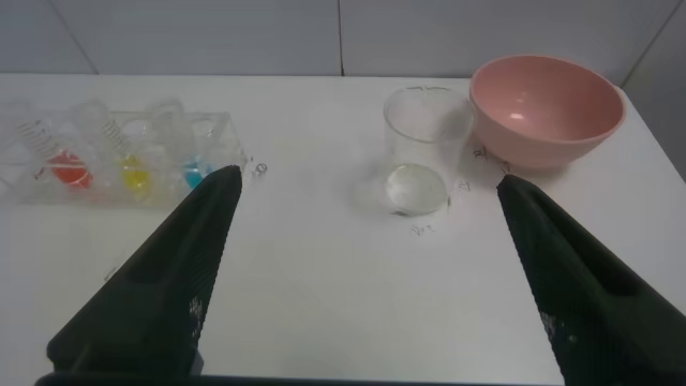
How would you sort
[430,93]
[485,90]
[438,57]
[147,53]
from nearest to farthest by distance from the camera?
[430,93] → [485,90] → [438,57] → [147,53]

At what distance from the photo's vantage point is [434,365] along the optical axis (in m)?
0.274

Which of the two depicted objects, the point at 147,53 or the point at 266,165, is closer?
the point at 266,165

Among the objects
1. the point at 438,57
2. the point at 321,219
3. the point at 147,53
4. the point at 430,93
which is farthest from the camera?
the point at 147,53

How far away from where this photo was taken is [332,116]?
465 mm

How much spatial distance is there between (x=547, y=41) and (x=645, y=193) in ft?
0.741

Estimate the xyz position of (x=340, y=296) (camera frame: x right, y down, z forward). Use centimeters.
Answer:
(0.0, 8.9, 31.3)

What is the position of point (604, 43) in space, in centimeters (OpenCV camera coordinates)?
(34.5, -20.1, 45.1)

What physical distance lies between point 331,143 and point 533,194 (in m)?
0.344

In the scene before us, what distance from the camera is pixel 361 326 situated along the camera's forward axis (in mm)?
295

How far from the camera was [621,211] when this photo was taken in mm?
353

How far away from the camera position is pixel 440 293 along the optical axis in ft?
1.015

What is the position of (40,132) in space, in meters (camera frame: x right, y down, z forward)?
(-0.283, -0.061, 0.324)

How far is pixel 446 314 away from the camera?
0.298 metres

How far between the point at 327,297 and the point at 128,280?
9.85 inches

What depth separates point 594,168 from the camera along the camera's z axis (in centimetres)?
39.0

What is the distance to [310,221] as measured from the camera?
36.4cm

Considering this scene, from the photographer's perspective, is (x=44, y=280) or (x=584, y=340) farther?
(x=44, y=280)

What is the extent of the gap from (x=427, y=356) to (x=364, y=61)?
393 mm

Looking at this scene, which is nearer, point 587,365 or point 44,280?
point 587,365

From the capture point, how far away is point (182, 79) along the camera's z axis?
0.536m

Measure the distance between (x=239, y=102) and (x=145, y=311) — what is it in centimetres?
46.6

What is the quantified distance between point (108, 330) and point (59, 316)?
0.336 m
